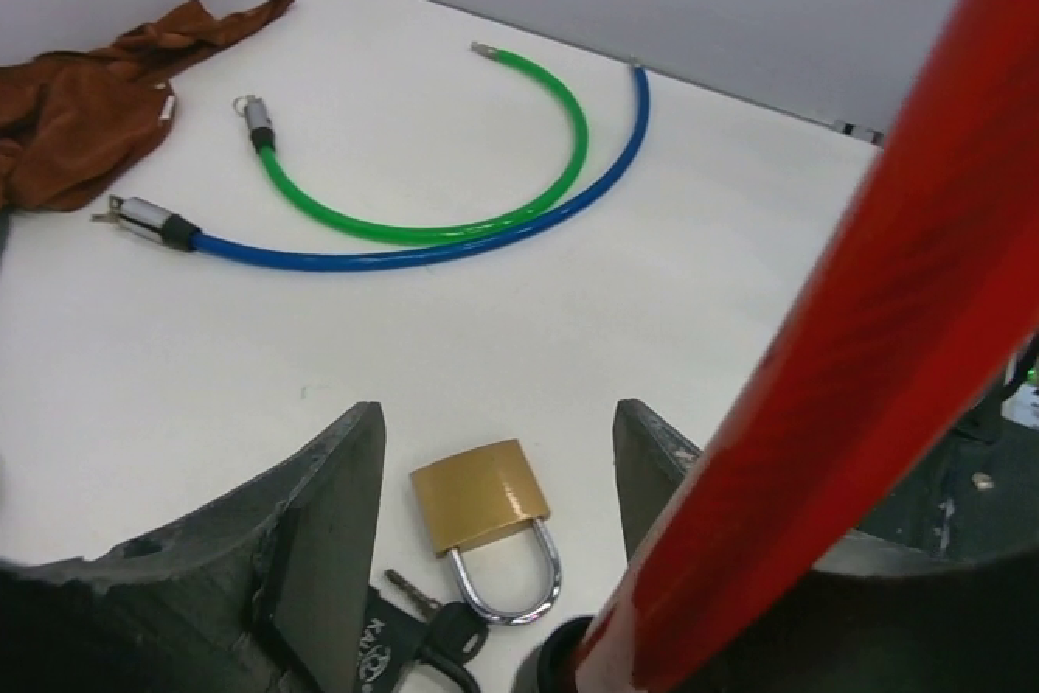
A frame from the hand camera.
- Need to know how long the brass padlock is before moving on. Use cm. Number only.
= 9.6
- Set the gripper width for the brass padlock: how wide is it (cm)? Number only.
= 5.9
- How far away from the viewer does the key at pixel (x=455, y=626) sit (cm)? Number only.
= 33.5
